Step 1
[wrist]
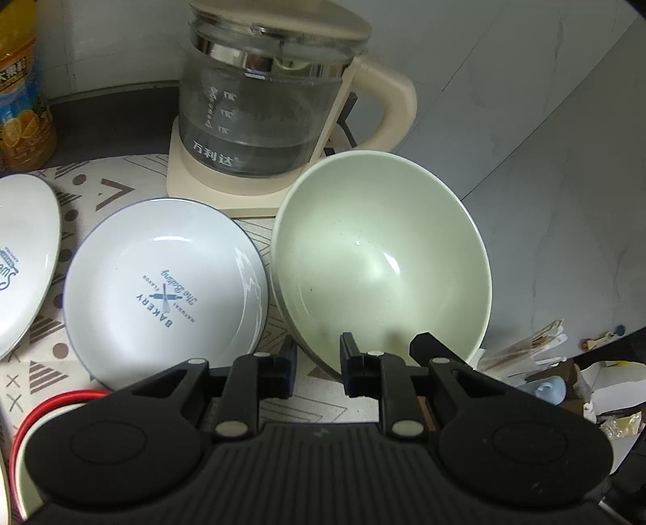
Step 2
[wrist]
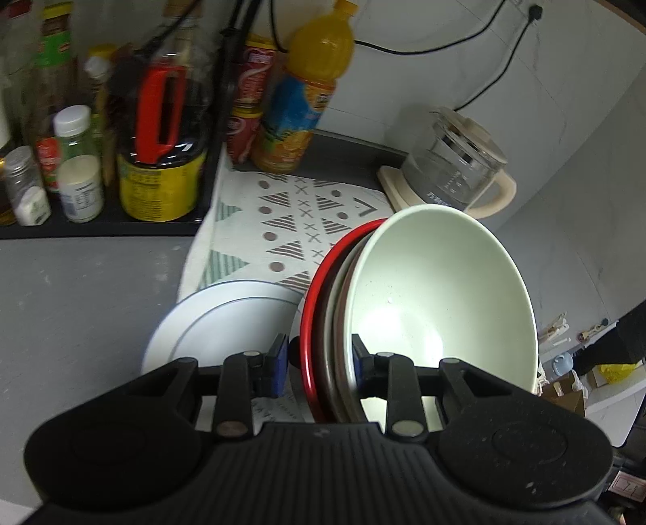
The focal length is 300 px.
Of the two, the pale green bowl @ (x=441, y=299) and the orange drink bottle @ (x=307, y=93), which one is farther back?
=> the orange drink bottle
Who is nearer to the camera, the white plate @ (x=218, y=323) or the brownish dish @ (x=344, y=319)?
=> the brownish dish
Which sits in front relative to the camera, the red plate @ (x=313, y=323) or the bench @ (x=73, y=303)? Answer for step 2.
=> the red plate
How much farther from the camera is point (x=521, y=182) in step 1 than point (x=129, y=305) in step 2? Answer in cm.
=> 42.2 cm
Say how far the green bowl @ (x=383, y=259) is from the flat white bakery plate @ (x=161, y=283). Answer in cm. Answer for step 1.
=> 19.1 cm
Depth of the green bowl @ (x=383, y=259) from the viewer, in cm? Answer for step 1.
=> 22.5 cm
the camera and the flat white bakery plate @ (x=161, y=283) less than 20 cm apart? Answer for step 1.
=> no
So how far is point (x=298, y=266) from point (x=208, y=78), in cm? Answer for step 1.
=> 15.4 cm
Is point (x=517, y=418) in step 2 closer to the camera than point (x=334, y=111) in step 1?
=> yes
